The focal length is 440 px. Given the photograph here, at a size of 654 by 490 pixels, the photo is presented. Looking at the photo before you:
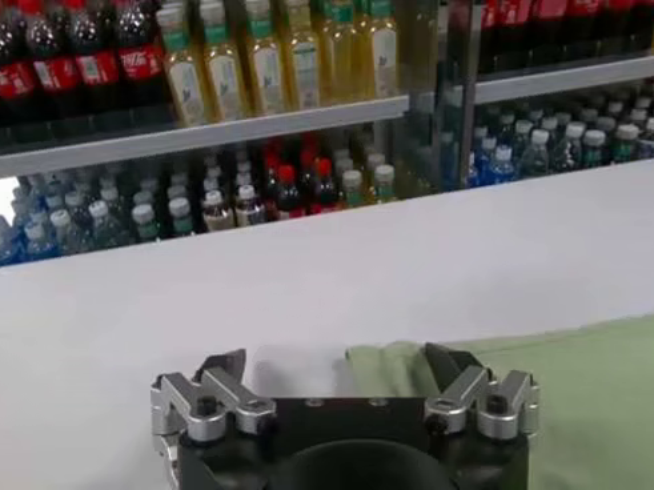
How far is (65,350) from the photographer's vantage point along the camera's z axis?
24.7 cm

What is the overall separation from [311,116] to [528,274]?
24.26 inches

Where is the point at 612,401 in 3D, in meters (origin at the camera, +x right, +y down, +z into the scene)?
(0.128, 0.070, 0.200)

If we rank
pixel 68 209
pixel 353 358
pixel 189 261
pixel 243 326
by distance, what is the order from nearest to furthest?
pixel 353 358
pixel 243 326
pixel 189 261
pixel 68 209

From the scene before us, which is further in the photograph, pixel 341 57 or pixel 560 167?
pixel 560 167

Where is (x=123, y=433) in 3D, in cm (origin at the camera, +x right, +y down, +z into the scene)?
(-9.6, 8.9, 20.1)

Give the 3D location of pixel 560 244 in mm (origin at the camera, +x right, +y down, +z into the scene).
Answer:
(156, 0, 299)

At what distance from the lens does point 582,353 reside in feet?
0.732

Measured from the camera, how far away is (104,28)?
70.9cm

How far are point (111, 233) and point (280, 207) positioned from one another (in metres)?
0.344

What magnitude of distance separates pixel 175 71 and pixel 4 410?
66.8cm

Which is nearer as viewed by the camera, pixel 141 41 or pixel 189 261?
pixel 189 261

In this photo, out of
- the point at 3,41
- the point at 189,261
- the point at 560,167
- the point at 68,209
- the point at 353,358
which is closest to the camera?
the point at 353,358

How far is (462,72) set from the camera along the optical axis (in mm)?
727

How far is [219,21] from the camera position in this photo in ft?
2.425

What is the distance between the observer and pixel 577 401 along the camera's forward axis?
20.1cm

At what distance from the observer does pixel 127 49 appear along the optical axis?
72.1 cm

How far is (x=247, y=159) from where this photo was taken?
102.3 centimetres

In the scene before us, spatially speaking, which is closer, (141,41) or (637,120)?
(141,41)

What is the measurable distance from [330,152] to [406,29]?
328 millimetres

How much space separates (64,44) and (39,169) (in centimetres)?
22.2

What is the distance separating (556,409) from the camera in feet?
0.650

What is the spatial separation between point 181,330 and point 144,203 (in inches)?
28.43
